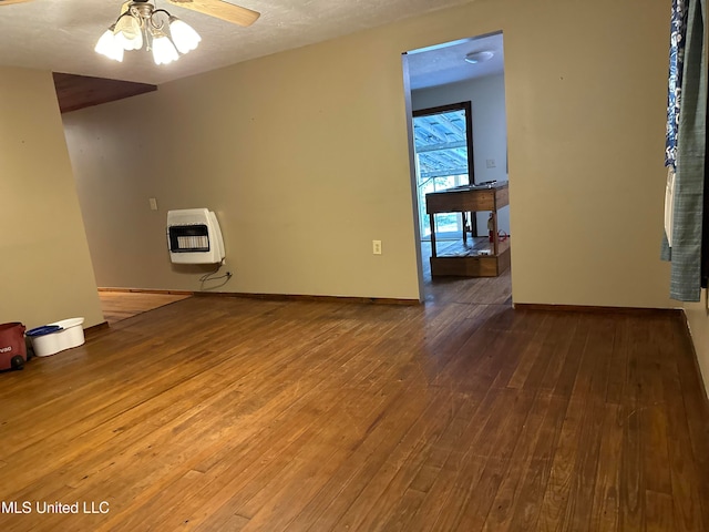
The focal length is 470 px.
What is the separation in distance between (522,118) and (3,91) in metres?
3.65

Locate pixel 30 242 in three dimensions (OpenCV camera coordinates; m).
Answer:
(-2.43, -0.18, 3.52)

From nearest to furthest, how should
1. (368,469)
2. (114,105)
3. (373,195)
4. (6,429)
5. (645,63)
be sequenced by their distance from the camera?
(368,469)
(6,429)
(645,63)
(373,195)
(114,105)

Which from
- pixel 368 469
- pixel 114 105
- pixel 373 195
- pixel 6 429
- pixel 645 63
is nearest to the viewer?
pixel 368 469

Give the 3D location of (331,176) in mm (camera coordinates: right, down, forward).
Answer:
(-186, -730, 3842)

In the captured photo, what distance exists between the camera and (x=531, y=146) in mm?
3100

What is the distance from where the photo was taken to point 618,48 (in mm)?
2752

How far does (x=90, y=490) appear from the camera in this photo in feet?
5.60

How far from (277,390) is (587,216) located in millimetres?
2210

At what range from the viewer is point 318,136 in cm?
381

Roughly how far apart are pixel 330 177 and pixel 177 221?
1.76m

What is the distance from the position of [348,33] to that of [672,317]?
2.92 meters

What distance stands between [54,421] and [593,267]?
3204 mm

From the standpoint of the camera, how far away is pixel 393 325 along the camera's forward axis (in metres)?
3.26

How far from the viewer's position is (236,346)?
10.3 feet

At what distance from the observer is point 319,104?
12.3ft

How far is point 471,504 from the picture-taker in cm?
145

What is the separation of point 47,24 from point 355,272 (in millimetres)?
2608

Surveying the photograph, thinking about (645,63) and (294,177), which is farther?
(294,177)

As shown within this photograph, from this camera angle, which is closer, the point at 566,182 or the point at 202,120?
the point at 566,182

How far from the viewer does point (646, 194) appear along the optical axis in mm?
2832

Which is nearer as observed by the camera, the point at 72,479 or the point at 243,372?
the point at 72,479

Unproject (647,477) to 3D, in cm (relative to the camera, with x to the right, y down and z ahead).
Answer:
(93, 67, 149)
